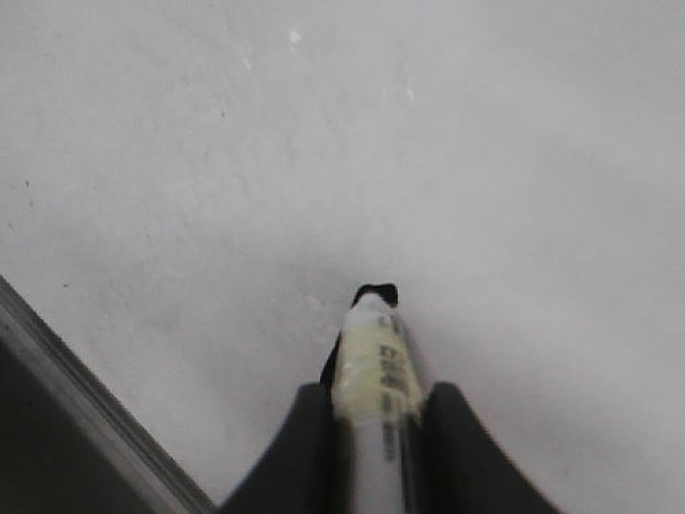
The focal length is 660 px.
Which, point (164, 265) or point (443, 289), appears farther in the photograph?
point (164, 265)

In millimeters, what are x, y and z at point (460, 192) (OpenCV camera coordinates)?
(31, -16, 170)

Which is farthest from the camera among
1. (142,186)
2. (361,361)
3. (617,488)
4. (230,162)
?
(142,186)

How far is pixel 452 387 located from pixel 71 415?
18.9cm

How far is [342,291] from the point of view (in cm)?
19.2

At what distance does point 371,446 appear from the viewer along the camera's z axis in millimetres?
101

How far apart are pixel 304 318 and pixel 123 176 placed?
8.5 centimetres

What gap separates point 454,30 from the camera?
0.546 ft

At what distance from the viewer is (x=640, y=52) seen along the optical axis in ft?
0.47

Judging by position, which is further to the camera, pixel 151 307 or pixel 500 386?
pixel 151 307

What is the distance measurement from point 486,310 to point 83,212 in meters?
0.15

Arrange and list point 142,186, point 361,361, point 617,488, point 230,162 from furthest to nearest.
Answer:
point 142,186
point 230,162
point 617,488
point 361,361

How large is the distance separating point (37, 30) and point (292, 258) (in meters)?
0.14

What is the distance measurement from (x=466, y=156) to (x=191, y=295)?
0.10m

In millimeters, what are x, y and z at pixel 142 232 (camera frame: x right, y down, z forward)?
(-68, -8, 233)

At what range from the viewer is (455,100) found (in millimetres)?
168

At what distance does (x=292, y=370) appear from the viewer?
204 millimetres

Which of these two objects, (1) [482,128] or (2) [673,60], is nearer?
(2) [673,60]

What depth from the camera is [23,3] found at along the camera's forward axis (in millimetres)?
253

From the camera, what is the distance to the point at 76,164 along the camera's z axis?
0.25 m

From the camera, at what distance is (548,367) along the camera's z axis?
162 millimetres

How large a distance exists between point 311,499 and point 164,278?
0.16 meters

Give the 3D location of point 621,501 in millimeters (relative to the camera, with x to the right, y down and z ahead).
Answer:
(66, 58, 156)
